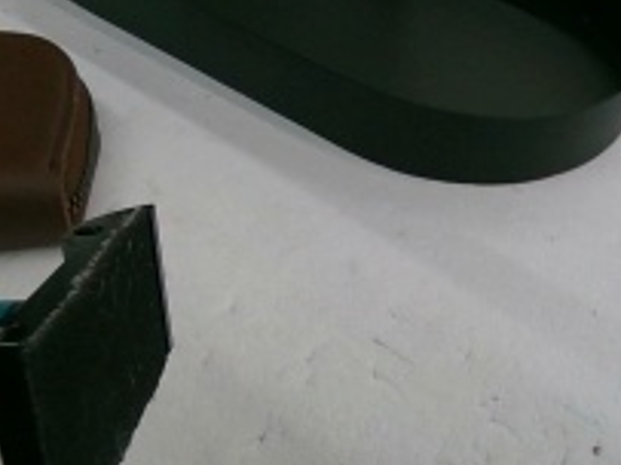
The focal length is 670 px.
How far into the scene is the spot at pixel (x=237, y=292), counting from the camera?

19.8 centimeters

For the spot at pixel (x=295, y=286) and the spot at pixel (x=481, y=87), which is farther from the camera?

the spot at pixel (x=481, y=87)

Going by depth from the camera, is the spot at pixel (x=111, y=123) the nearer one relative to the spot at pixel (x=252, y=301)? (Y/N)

N

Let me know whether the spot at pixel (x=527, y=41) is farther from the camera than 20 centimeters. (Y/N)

Y

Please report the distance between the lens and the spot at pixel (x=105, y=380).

8.7 centimeters

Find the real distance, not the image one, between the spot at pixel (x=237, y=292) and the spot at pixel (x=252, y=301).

0.6 centimeters

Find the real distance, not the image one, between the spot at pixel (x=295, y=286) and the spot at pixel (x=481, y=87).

12.8 centimeters

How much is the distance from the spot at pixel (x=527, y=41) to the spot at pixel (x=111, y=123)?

18.0 centimeters

